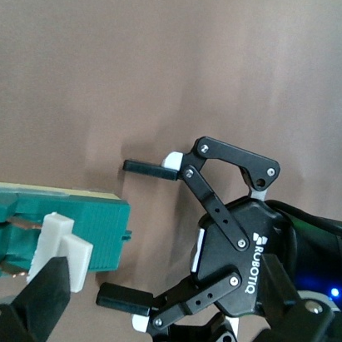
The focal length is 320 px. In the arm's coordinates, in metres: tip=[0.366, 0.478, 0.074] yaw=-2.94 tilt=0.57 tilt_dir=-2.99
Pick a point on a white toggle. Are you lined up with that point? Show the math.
White toggle: pixel (61, 244)
Spot straight below the gripper: (125, 227)
Error right in the image ≈ -0.047 m
Error up in the image ≈ 0.016 m, ignoring height (the point only appears below the landing spot because of the viewpoint)
Image right, in the arm's axes = (cos(yaw), sin(yaw)) = (cos(-2.94), sin(-2.94)) = (-0.980, -0.200)
Image up, in the arm's axes = (-sin(yaw), cos(yaw)) = (0.200, -0.980)
Move = error right · image right + error up · image up = -0.047 · (-0.980, -0.200) + 0.016 · (0.200, -0.980) = (0.049, -0.006) m
Target = tip + move = (0.366, 0.478) + (0.049, -0.006) = (0.415, 0.472) m
Length of the move = √(0.049² + (-0.006)²) = 0.049 m
Lined up (within 0.02 m)? 0.049 ≥ 0.02, so no
